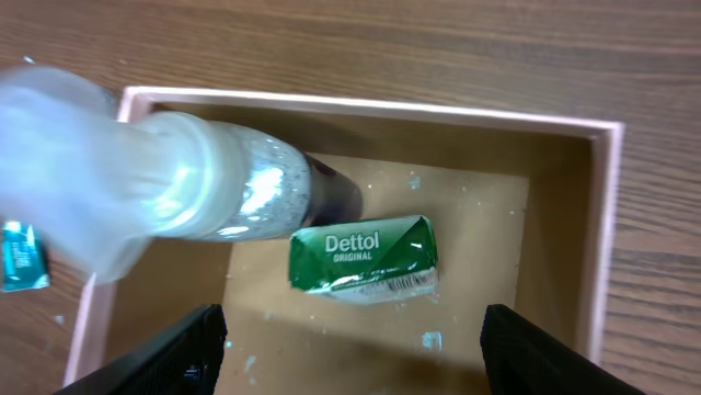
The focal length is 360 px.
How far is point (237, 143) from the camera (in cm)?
12.8
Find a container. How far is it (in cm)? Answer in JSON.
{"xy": [512, 246], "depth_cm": 20.5}
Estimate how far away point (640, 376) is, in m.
0.18
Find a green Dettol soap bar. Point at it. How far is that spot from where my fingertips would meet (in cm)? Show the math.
Where the fingertips would meet: at (346, 326), depth ~ 9.5 cm
Green Dettol soap bar: at (364, 262), depth ~ 13.7 cm
Forward = object depth - fingertip depth = 13.7 - 9.5 = 4.2 cm
Right of the fingertips ~ 0.7 cm
Down from the fingertips ~ -0.9 cm
Total distance = sqrt(forward**2 + right**2 + down**2) = sqrt(4.2**2 + 0.7**2 + (-0.9)**2) = 4.4 cm
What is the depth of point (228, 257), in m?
0.24
